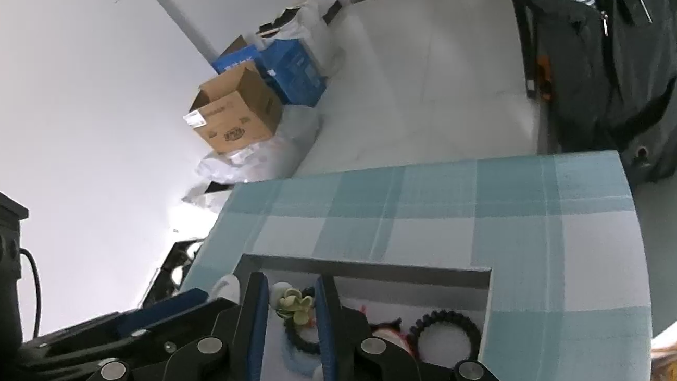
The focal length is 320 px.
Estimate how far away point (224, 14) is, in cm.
128.2
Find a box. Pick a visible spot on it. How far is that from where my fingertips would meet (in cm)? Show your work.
Where the fingertips would meet: pixel (295, 287), depth ≈ 12.9 cm
Box: pixel (236, 111), depth ≈ 100.2 cm
Ahead = object depth - fingertip depth = 100.2 - 12.9 = 87.3 cm
Right of the fingertips ≈ -18.3 cm
Down from the fingertips ≈ -31.8 cm
Distance = √(ahead² + right² + down²) = √(87.3² + (-18.3)² + (-31.8)²) = 94.7 cm
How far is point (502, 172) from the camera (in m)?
0.229
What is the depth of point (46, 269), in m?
0.762
